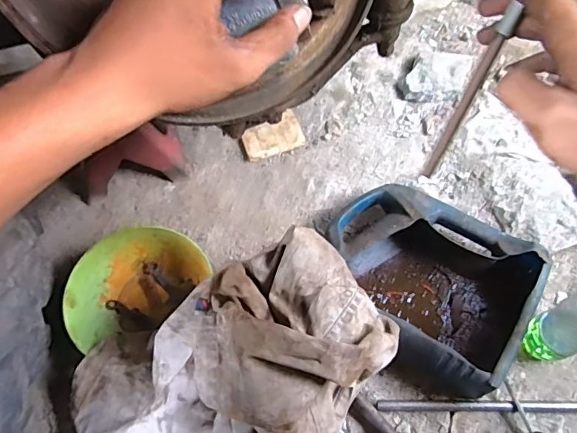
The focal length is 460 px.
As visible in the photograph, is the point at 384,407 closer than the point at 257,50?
No

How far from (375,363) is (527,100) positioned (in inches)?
13.06

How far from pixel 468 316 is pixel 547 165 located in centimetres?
30.6

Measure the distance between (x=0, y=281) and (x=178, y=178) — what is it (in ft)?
1.026

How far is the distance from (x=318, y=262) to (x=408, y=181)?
1.129 feet

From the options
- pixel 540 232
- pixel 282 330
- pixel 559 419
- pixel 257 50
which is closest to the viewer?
pixel 257 50

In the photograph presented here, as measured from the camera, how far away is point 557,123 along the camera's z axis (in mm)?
230

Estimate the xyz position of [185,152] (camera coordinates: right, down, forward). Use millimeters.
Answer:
(-174, -109, 824)

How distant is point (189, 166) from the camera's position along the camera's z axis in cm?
81.8

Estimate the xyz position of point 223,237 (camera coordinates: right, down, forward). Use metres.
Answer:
(-0.103, 0.034, 0.766)

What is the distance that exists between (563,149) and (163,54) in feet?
0.717

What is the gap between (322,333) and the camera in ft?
1.558

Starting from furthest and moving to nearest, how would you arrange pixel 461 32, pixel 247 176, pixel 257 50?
pixel 461 32, pixel 247 176, pixel 257 50

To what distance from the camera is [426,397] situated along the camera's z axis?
62.6cm

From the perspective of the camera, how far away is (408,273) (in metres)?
0.709

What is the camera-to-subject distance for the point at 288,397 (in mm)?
455

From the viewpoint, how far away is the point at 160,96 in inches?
10.36

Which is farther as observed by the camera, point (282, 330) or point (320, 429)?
point (320, 429)

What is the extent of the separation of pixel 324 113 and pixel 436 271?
13.66 inches

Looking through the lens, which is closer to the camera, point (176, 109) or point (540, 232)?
point (176, 109)

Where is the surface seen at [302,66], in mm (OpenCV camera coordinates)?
(12, -112, 352)

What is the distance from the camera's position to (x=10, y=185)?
0.803ft

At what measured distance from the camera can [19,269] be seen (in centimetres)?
61.4
